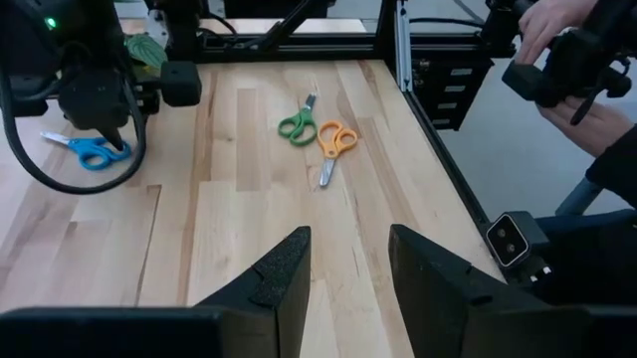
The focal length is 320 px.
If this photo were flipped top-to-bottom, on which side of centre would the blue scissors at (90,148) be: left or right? left
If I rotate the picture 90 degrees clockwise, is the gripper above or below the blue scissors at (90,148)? below
